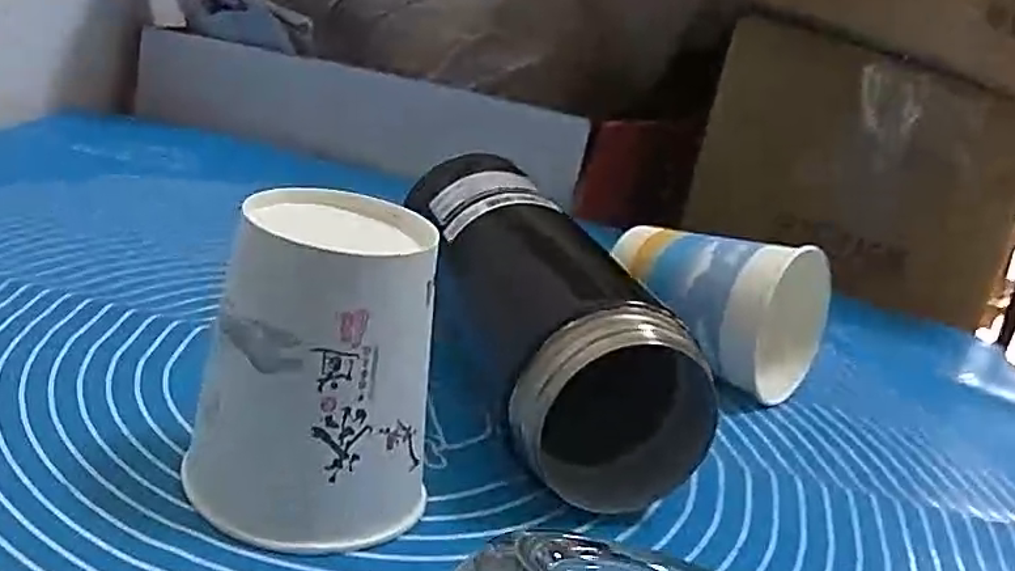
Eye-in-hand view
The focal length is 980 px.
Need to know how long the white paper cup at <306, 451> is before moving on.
3.7 inches.
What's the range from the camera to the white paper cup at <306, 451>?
8.9 inches.
